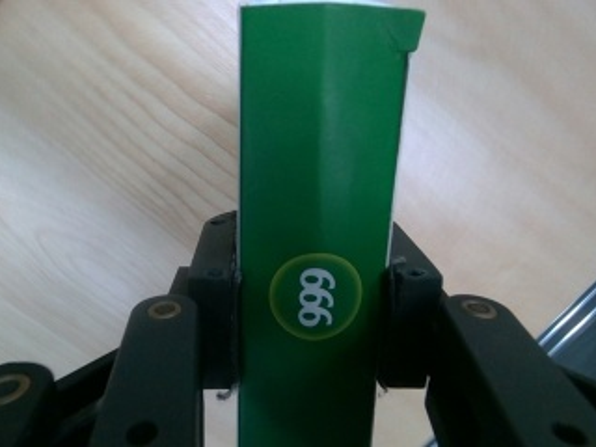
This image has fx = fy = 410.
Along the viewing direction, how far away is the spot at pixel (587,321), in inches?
About 10.7 in.
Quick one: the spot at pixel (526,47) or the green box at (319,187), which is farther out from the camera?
The spot at pixel (526,47).
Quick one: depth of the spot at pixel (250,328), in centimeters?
About 8.1 cm.
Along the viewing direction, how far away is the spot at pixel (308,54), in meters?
About 0.070 m.
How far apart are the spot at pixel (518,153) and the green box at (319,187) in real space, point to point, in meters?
About 0.203 m.
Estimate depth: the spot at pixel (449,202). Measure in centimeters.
About 23.8 cm.
